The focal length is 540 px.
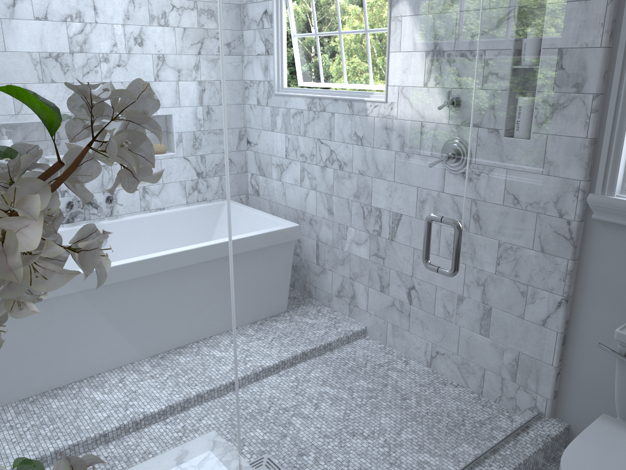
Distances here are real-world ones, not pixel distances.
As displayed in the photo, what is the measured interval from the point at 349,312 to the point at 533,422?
191 cm

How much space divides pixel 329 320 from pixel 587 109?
2.50m

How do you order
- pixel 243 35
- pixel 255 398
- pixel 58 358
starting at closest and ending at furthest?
pixel 255 398, pixel 58 358, pixel 243 35

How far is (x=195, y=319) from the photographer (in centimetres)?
394

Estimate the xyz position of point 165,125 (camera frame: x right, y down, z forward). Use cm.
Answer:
(-139, -103, 509)

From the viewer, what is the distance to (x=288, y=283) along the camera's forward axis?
425 centimetres

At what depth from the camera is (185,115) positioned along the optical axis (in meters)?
5.08

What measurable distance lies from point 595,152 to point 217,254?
2.76 m

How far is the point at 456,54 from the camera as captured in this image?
176 inches

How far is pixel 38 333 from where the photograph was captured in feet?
12.3

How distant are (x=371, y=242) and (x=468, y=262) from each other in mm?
737

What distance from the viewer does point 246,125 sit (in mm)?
5257

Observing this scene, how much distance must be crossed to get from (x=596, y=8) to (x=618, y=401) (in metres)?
3.91

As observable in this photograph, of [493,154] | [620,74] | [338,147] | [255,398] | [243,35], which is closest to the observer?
[620,74]

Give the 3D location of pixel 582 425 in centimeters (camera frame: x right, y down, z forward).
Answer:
(115, 81, 232)

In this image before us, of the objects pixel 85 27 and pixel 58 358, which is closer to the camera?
pixel 58 358

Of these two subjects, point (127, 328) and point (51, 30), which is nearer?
point (127, 328)

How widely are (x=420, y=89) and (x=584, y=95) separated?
4.48 ft

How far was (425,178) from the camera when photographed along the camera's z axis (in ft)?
13.8

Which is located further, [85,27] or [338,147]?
[85,27]

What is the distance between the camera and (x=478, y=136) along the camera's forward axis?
4.27 metres

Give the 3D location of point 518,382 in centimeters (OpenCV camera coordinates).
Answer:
(155, 111, 409)

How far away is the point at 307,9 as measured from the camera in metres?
5.16
